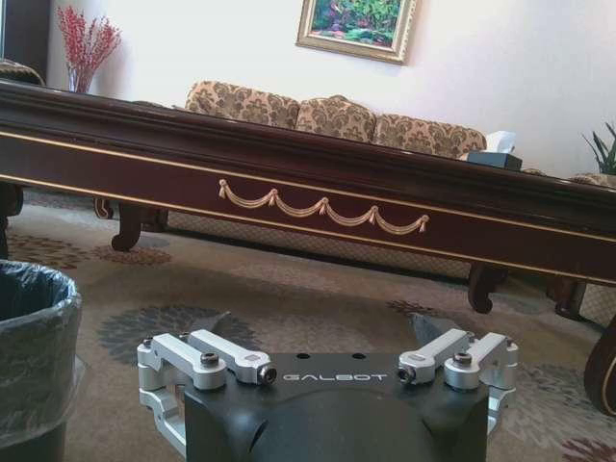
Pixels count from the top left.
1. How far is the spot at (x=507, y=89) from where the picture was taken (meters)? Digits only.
2.74
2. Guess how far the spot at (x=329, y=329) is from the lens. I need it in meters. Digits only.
1.10
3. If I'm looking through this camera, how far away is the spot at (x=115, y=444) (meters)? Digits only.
0.54
